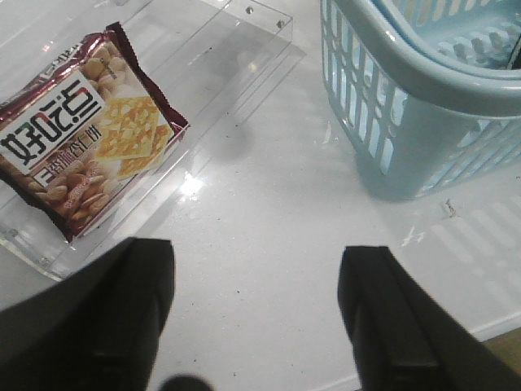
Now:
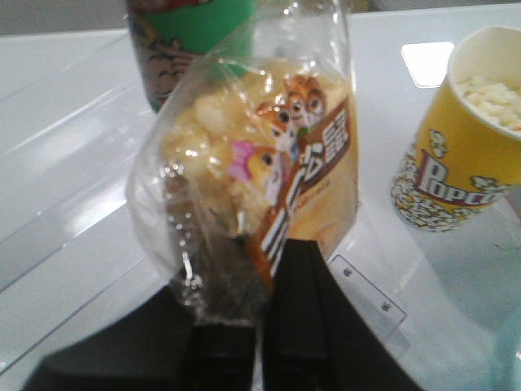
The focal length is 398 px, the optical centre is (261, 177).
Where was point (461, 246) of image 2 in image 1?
out of view
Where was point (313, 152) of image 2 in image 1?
out of view
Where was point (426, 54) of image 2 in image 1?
out of view
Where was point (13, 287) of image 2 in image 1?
out of view
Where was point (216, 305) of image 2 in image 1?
out of view
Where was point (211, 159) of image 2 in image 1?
out of view
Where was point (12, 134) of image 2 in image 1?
out of view
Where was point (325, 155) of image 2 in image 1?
out of view
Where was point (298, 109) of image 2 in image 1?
out of view
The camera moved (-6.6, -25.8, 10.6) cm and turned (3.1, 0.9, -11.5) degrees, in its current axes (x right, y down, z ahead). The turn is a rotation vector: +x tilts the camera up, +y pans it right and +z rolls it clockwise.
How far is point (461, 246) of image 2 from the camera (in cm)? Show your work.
Same point in image 1: out of view, so can't triangulate
Estimated depth ≈ 41.6 cm
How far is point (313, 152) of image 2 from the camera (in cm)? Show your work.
Same point in image 1: out of view, so can't triangulate
Estimated depth ≈ 12.5 cm
